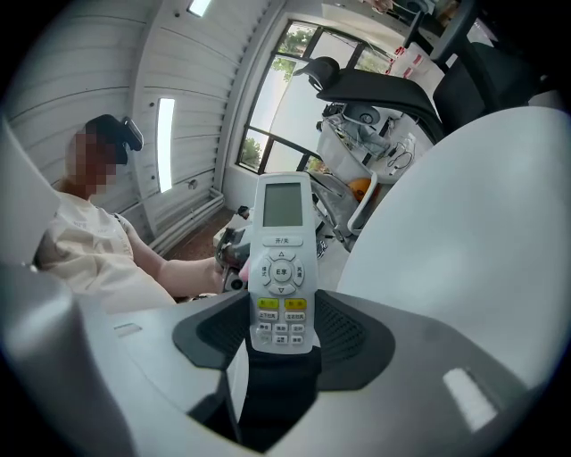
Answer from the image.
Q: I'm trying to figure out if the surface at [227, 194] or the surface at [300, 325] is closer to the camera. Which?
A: The surface at [300, 325].
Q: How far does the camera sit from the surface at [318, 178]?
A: Roughly 68.2cm.
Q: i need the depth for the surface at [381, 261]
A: Roughly 20.6cm.
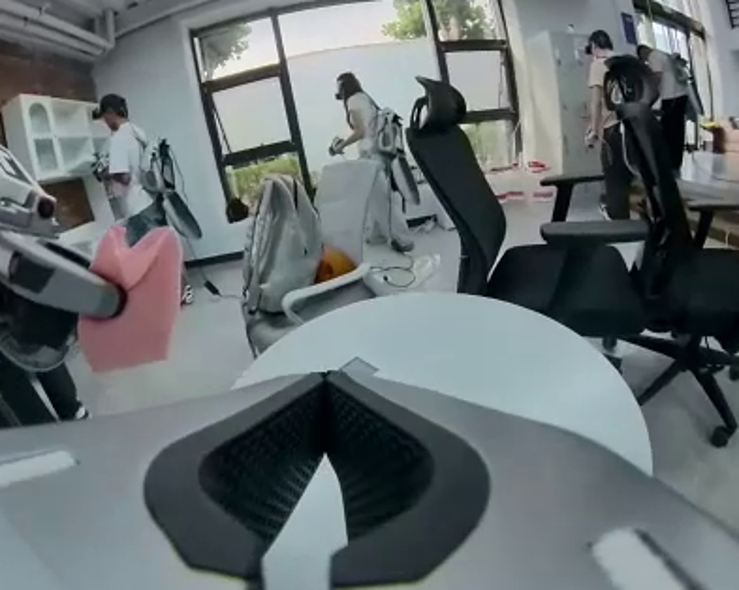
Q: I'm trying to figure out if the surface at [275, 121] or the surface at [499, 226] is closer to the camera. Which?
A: The surface at [499, 226].
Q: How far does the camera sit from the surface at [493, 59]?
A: Roughly 239.9cm.
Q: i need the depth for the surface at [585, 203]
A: Roughly 265.3cm.
